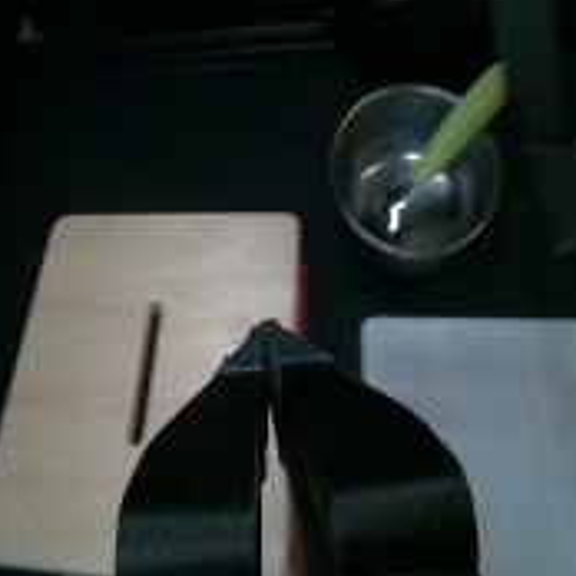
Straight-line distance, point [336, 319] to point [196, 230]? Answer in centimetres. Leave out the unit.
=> 14.4
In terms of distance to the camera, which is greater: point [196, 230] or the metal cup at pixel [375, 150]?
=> metal cup at pixel [375, 150]
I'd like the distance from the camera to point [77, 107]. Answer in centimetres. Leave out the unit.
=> 52.5
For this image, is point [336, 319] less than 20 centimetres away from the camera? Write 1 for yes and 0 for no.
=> 0
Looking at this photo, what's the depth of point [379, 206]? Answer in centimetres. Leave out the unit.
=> 44.7
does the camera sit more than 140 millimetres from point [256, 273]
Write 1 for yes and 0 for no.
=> 1
